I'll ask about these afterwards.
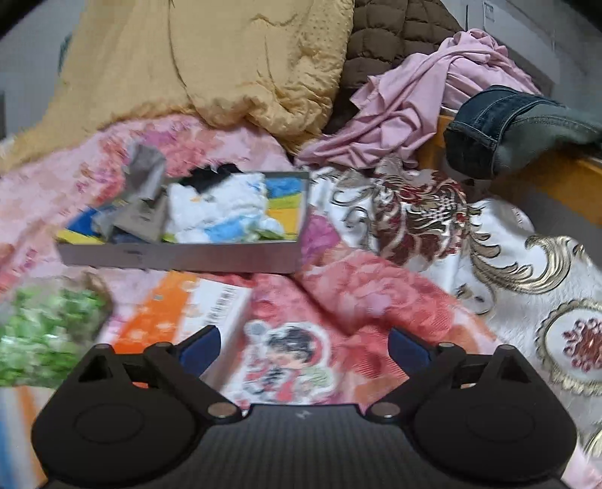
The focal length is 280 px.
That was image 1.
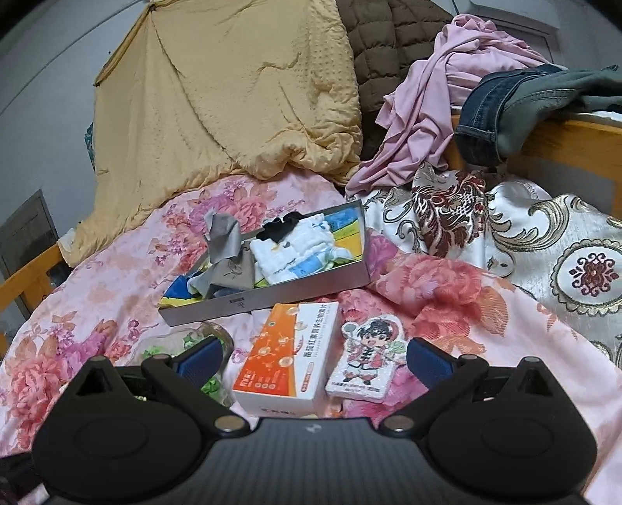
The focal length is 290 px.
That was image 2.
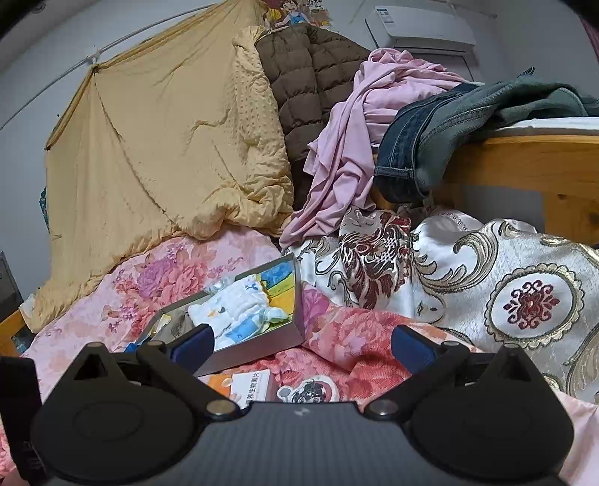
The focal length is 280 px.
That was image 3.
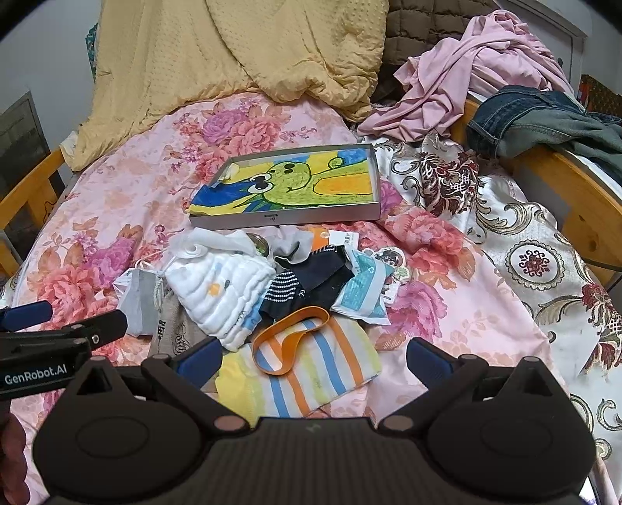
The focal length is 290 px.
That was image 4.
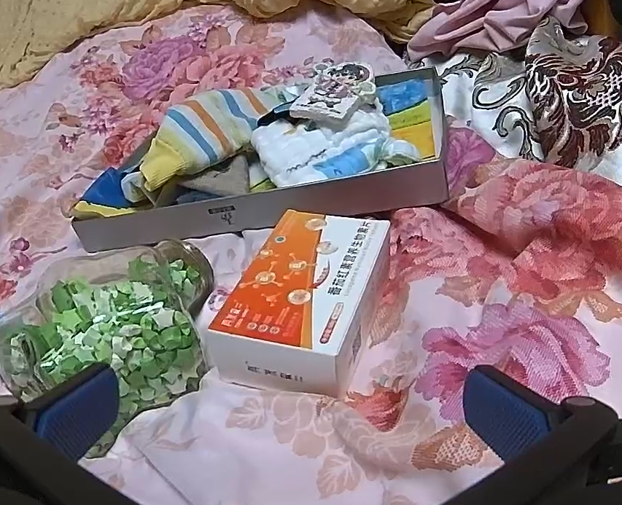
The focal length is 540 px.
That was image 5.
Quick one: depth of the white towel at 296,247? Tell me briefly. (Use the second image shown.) Close to 428 millimeters.
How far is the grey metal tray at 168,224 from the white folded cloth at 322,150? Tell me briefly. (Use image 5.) Approximately 150 millimeters.
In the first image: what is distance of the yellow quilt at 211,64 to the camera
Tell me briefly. About 671 millimeters from the camera.
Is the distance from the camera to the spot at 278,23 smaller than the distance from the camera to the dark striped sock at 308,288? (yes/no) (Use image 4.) No.
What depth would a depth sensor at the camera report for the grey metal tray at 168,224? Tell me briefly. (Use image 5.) Estimated at 470 millimeters.
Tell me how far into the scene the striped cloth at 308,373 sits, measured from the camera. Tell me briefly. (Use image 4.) Depth: 299 millimeters.
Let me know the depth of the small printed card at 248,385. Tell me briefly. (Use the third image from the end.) The camera is 271 millimeters from the small printed card at 248,385.
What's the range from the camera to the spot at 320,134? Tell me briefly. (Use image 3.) Estimated at 652 millimeters.
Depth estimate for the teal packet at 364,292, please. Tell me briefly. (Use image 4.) Looks like 324 millimeters.
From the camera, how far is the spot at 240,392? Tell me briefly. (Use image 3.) That's 262 millimeters.
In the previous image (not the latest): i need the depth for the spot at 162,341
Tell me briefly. Roughly 282 millimeters.
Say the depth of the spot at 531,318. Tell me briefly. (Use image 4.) The camera is 276 millimeters from the spot at 531,318.
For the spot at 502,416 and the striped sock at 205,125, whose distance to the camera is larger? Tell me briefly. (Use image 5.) That's the striped sock at 205,125.
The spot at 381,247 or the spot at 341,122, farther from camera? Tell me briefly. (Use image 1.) The spot at 341,122 sits farther back.
